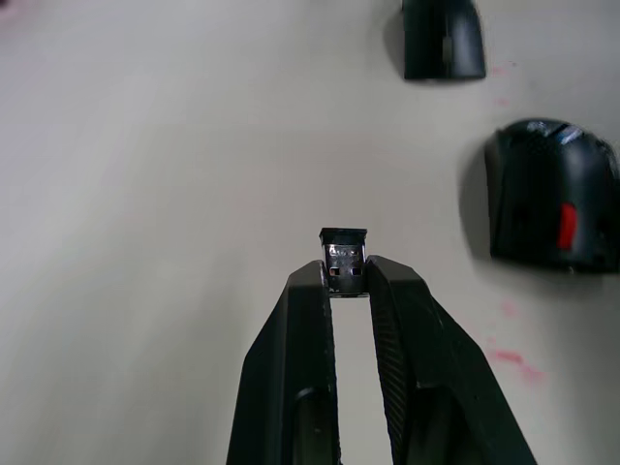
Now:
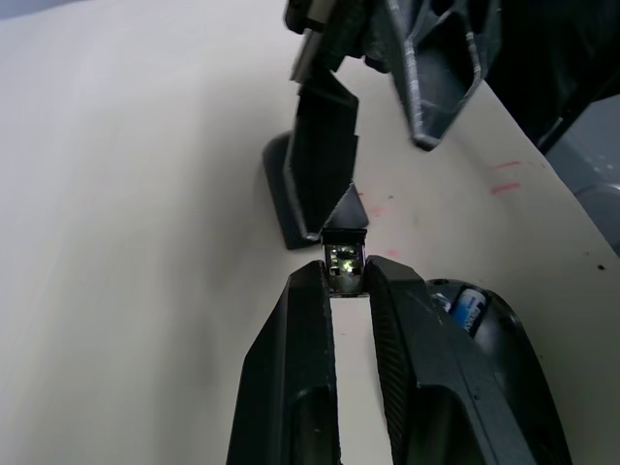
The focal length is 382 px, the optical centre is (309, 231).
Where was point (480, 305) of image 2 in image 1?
[573, 136]
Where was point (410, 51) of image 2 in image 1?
out of view
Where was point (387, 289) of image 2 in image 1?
on the gripper
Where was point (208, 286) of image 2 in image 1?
[332, 77]
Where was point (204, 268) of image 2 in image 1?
[332, 66]
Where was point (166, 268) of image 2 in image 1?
[299, 58]
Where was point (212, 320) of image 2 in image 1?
[330, 98]
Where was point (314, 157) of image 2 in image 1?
out of view
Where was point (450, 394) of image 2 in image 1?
on the gripper
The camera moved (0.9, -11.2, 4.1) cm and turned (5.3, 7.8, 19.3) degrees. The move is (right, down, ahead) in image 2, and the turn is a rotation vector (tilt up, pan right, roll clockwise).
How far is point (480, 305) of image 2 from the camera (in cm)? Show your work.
Same point in image 1: (573, 136)
Lens distortion: small
Corrected for the turn = (573, 136) rotated by (-5.3, -7.8, -19.3) degrees = (463, 112)
Parallax in y = 112 - 305 = -193 px
Pixels from centre = 112 - 231 = -119 px
Depth = (focal length * move down - pixels from centre * move ahead) / parallax = (382 * (-11.2) - (-119) * 4.1) / (-193) = (-4278.4 - (-487.9)) / (-193) = -3790.5 / (-193) = 19.6 cm
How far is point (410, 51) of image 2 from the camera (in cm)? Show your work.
Same point in image 1: out of view, so can't triangulate
Depth by eye ≈ 7.2 cm
